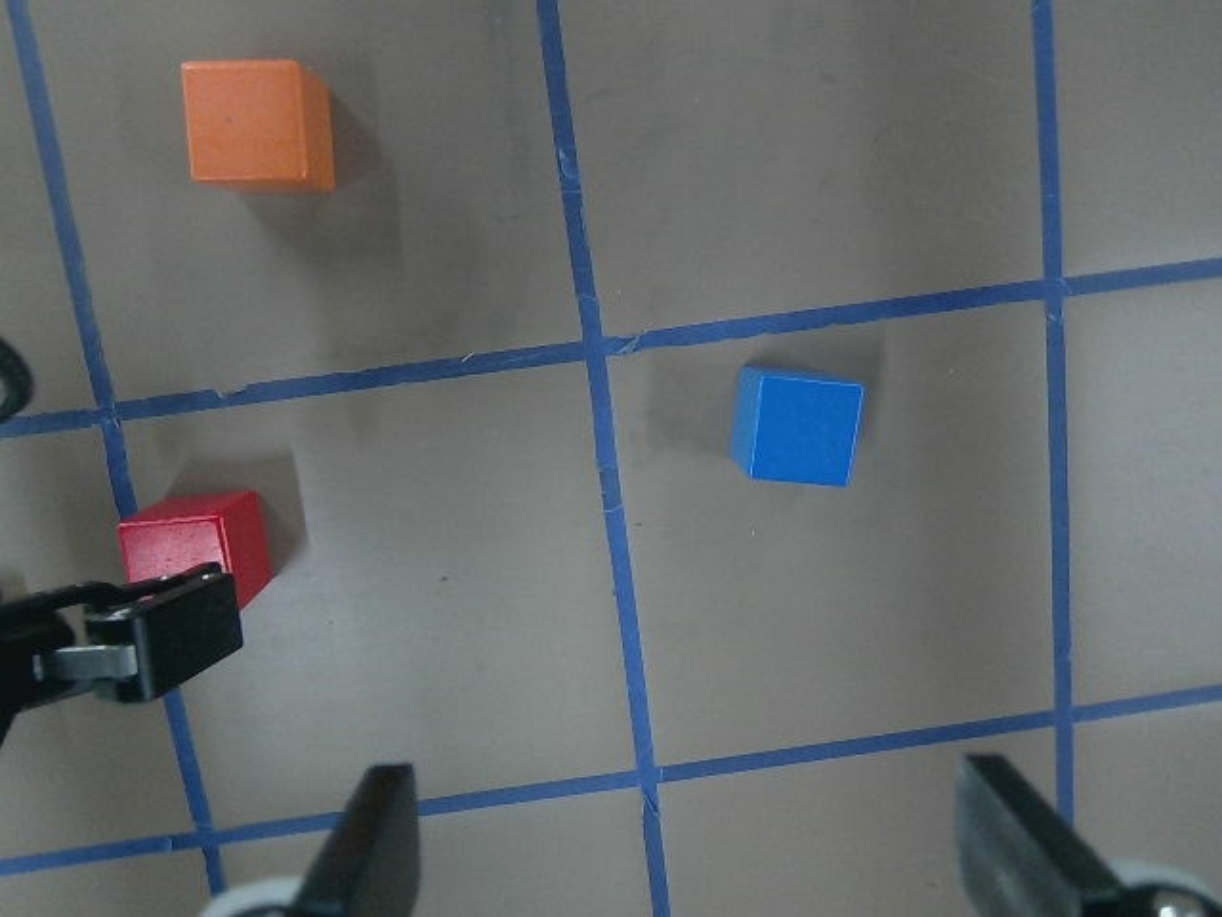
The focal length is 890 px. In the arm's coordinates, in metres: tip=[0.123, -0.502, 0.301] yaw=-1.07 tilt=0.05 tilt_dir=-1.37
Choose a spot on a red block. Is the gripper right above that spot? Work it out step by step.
Red block: pixel (180, 533)
Spot straight below the gripper: (612, 496)
Gap right in the image ≈ -0.200 m
Gap up in the image ≈ -0.002 m
Image right, in the arm's axes = (cos(yaw), sin(yaw)) = (cos(-1.07), sin(-1.07)) = (0.480, -0.877)
Image up, in the arm's axes = (-sin(yaw), cos(yaw)) = (0.877, 0.480)
Move = gap right * image right + gap up * image up = -0.200 * (0.480, -0.877) + (-0.002) * (0.877, 0.480) = (-0.098, 0.174) m
New position = tip + move = (0.123, -0.502) + (-0.098, 0.174) = (0.025, -0.328) m
Length of the move = sqrt((-0.098)^2 + 0.174^2) = 0.200 m
Lined up (within 0.02 m)? 0.200 >= 0.02, so no
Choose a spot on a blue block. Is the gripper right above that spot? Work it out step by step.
Blue block: pixel (799, 419)
Spot straight below the gripper: (612, 496)
Gap right in the image ≈ 0.085 m
Gap up in the image ≈ 0.042 m
Image right, in the arm's axes = (cos(yaw), sin(yaw)) = (cos(-1.07), sin(-1.07)) = (0.480, -0.877)
Image up, in the arm's axes = (-sin(yaw), cos(yaw)) = (0.877, 0.480)
Move = gap right * image right + gap up * image up = 0.085 * (0.480, -0.877) + 0.042 * (0.877, 0.480) = (0.078, -0.054) m
New position = tip + move = (0.123, -0.502) + (0.078, -0.054) = (0.201, -0.556) m
Length of the move = sqrt(0.078^2 + (-0.054)^2) = 0.095 m
Lined up (within 0.02 m)? 0.095 >= 0.02, so no
